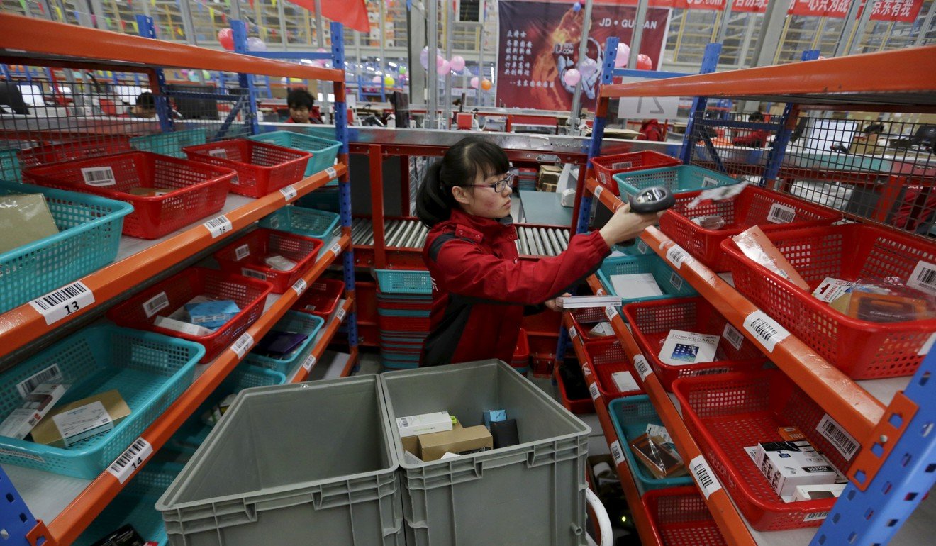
The actual distance between the barcode scanner at (649, 202) and the cardboard box at (81, 420) is close to 1124 mm.
The estimated depth of the barcode scanner at (649, 202) from the camera is 997 mm.
